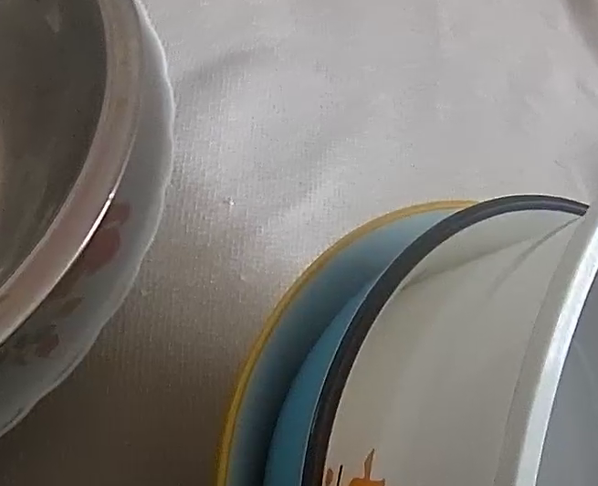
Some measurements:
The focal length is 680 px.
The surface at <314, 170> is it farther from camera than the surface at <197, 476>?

Yes.

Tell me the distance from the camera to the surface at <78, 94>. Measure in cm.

The distance between the lens and the surface at <78, 94> is 16.6 cm.

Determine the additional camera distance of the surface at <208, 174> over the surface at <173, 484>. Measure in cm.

Subtracting the depth of the surface at <173, 484> from that of the surface at <208, 174> gives 4.7 cm.

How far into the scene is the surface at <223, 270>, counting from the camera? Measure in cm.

From the viewpoint of this photo, the surface at <223, 270> is 20.6 cm away.

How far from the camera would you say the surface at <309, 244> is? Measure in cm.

The z-distance from the camera to the surface at <309, 244> is 22.4 cm.

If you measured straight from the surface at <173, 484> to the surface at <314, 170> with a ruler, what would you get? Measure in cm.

The surface at <173, 484> and the surface at <314, 170> are 11.7 cm apart.

